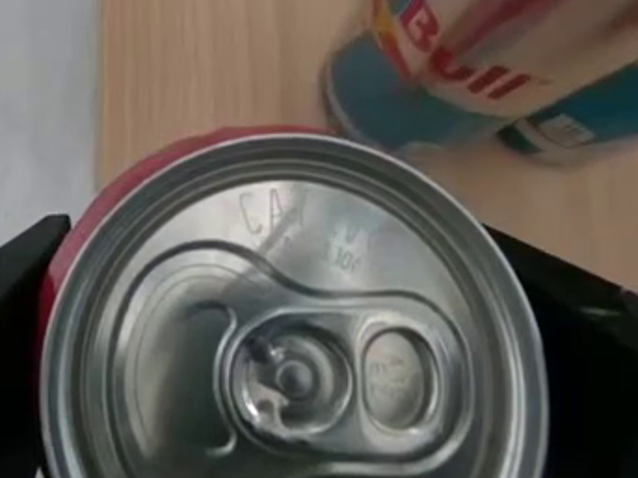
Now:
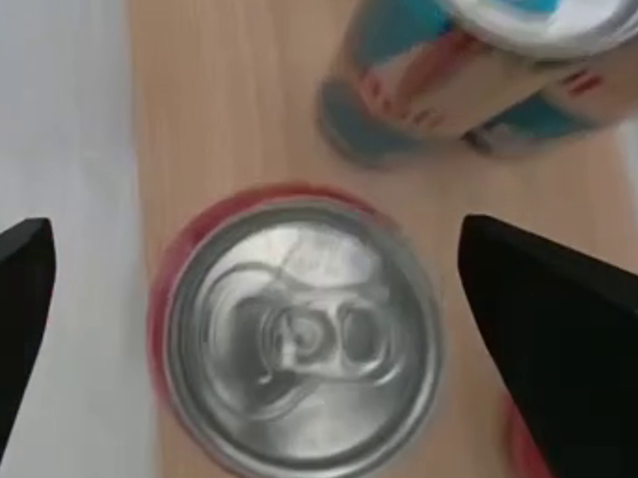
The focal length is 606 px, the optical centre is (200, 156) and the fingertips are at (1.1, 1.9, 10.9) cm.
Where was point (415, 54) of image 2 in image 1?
out of view
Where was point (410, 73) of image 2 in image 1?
[484, 0]
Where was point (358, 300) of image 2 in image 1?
[392, 317]
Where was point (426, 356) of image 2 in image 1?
[507, 411]
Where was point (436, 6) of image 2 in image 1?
out of view
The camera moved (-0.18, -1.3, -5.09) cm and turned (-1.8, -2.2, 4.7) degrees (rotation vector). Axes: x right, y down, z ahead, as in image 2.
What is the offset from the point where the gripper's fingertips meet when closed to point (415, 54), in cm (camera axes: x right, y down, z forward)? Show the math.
In image 1: out of view, so can't triangulate
Depth by eye ~ 14.0 cm
Right of the camera = (x - centre x) * depth / focal length = (415 - 200) * 14.0 / 606 = 5.0 cm
Down from the camera = (y - centre y) * depth / focal length = (54 - 156) * 14.0 / 606 = -2.4 cm
From the fingertips = (right, down, depth) - fingertips = (5.0, -2.4, 14.0) - (1.1, 1.9, 10.9) = (3.9, -4.3, 3.1) cm
Is that point where the fingertips would close? no
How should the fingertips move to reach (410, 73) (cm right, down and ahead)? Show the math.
In image 1: (484, 0)
Lens distortion: small
Without the rotation = (484, 0) rotated by (1.8, 2.2, -4.7) degrees = (501, -48)
Shift in y = -48 - 73 = -121 px
Pixels from centre = -48 - 156 = -204 px
Depth = (focal length * move down - pixels from centre * move ahead) / shift = (606 * (-1.3) - (-204) * (-5.09)) / (-121) = (-787.8 - 1038.36) / (-121) = -1826.16 / (-121) = 15.1 cm
Right of the camera = (x - centre x) * depth / focal length = (410 - 200) * 15.1 / 606 = 5.2 cm
Down from the camera = (y - centre y) * depth / focal length = (73 - 156) * 15.1 / 606 = -2.1 cm
From the fingertips = (right, down, depth) - fingertips = (5.2, -2.1, 15.1) - (1.1, 1.9, 10.9) = (4.1, -4.0, 4.2) cm
Is that point where the fingertips would close? no
